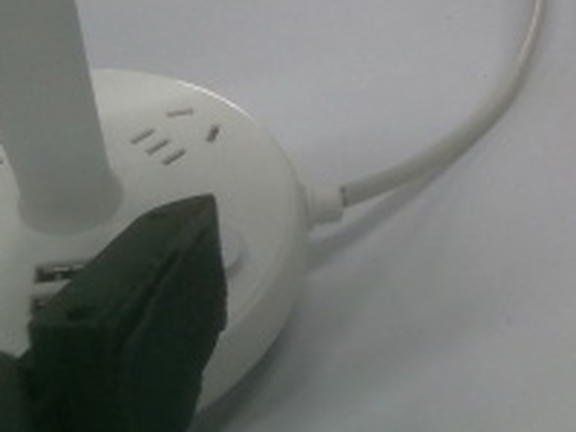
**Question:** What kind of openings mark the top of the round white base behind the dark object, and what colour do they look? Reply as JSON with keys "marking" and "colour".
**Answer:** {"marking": "narrow socket slots", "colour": "dark grey"}

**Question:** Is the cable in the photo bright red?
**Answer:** No, the cable is white.

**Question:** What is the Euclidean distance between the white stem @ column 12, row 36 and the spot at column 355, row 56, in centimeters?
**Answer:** 16.7 centimetres

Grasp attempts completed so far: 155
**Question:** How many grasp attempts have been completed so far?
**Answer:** 155 grasp attempts

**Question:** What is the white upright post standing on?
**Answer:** The white post is standing on the round white base.

